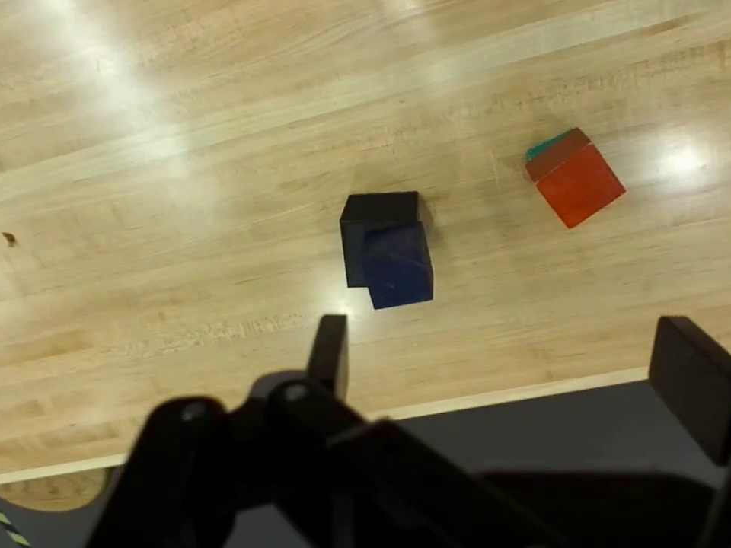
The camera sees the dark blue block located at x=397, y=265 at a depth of 43.0 cm.
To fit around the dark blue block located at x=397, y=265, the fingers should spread 5.2 cm.
